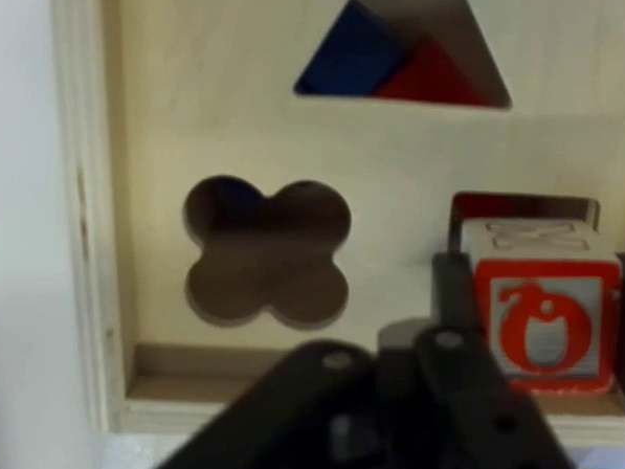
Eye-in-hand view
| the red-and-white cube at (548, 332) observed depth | 6.0 inches |
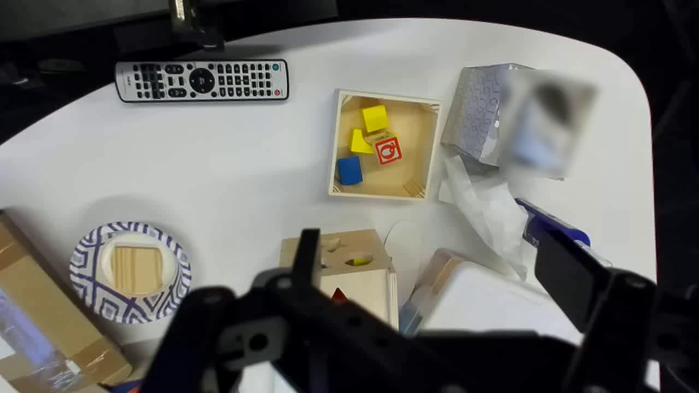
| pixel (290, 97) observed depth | 20.8 inches |
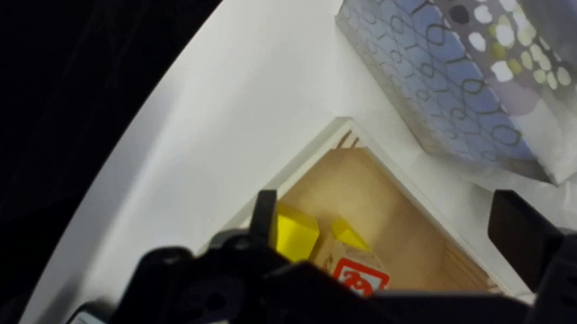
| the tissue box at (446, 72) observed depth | 5.9 inches |
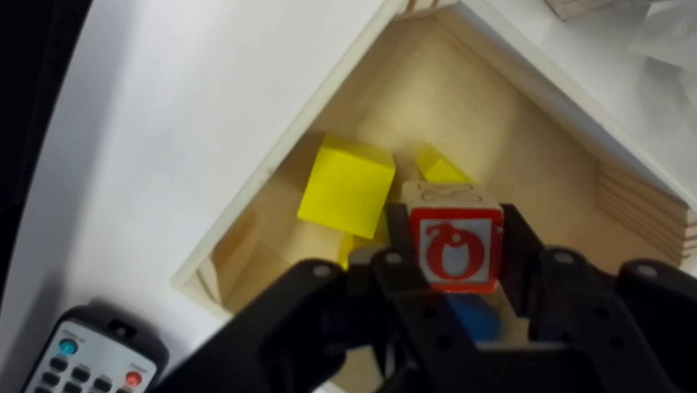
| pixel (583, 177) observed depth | 8.2 inches |
